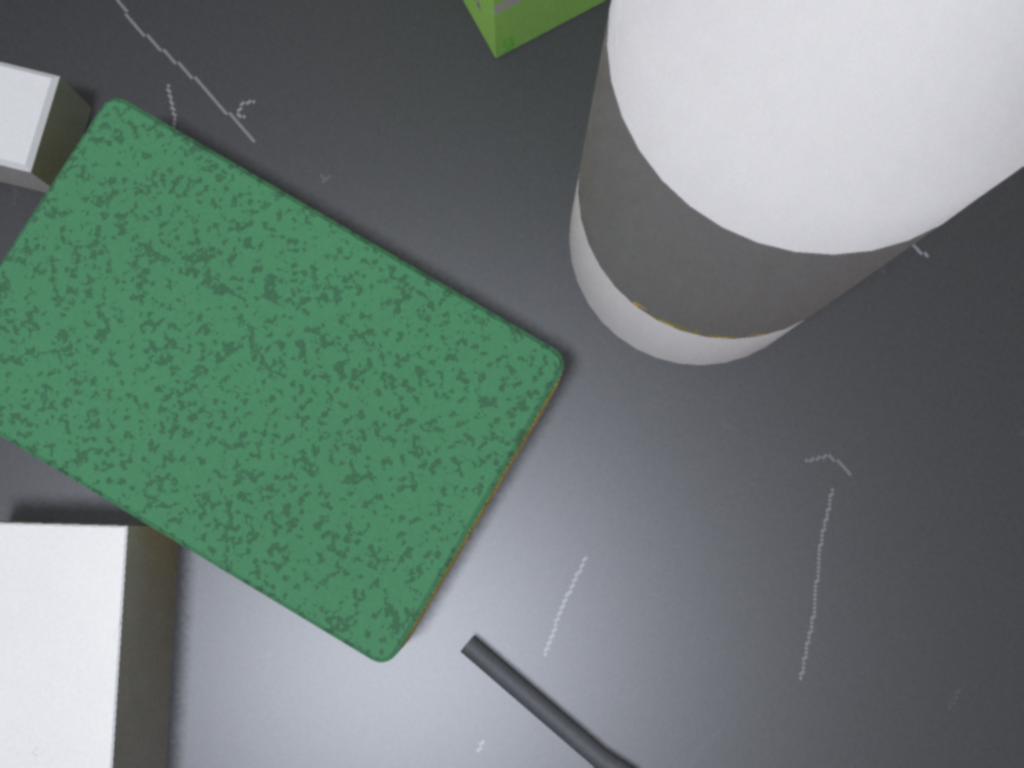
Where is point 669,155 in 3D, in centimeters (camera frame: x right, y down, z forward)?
(2.0, -3.0, 15.5)

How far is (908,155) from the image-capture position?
0.131 metres

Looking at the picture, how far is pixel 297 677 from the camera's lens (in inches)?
10.62

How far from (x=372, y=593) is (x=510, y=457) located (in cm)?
3.9

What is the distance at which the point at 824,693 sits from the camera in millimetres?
269

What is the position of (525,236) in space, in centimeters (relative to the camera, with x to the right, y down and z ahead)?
(0.3, -3.5, 28.1)

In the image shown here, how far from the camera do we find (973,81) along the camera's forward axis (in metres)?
0.121

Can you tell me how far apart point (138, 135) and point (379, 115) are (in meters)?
0.058

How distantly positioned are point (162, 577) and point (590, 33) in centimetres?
16.0

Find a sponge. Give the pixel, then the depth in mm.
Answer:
[259,379], 246 mm

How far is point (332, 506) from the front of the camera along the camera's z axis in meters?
0.243

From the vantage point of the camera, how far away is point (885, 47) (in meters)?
0.118

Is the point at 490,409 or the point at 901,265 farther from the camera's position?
the point at 901,265

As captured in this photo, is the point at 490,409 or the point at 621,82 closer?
the point at 621,82

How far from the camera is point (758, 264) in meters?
0.175

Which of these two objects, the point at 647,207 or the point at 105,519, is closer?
the point at 647,207

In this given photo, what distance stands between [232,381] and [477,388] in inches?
1.97

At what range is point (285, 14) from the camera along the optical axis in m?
0.288
